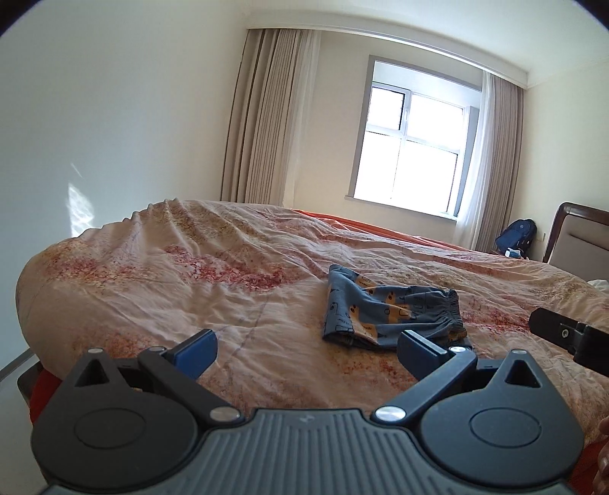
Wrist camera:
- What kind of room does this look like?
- It looks like a bedroom.
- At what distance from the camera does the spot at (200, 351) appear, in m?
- ~0.11 metres
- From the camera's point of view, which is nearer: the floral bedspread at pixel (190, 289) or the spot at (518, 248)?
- The floral bedspread at pixel (190, 289)
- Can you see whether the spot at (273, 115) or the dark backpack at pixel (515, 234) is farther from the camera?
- The spot at (273, 115)
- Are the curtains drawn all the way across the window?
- No, the curtains are pulled open to the sides.
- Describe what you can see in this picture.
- A bright room with pale walls holds a bed that has a rumpled cover in cream, peach and red, with a folded blue garment with an orange-yellow pattern lying on it. Behind it is a window with beige curtains, and a dark blue bag sits near the headboard on the right. The black jaws of a gripper fill the bottom of the view.
